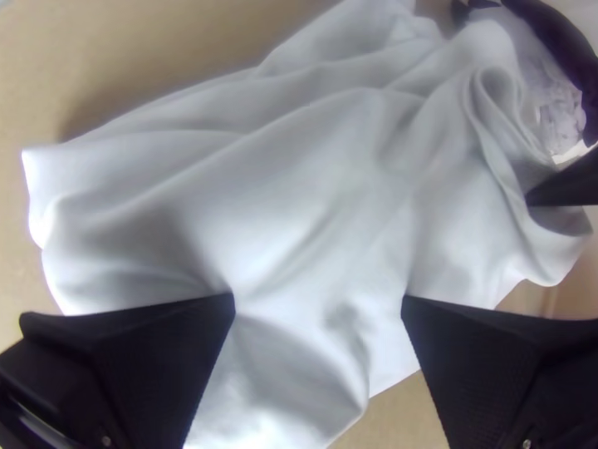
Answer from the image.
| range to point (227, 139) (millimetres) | 106 |
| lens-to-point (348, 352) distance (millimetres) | 113 |
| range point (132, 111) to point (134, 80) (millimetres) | 21 |
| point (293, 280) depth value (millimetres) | 109 |
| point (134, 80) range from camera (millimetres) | 117 |
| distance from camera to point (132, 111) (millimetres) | 113 |
